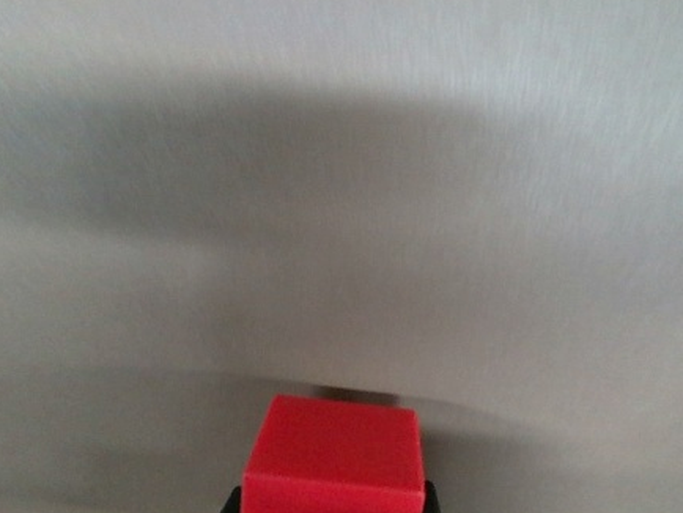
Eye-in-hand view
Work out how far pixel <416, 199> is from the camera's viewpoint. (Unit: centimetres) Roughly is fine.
14 centimetres.
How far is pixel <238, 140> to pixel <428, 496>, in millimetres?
95 millimetres.
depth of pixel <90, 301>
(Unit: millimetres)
148 millimetres.
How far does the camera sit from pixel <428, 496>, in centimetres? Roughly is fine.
14 centimetres.
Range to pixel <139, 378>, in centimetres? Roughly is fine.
15 centimetres.
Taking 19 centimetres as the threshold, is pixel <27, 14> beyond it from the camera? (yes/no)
No.
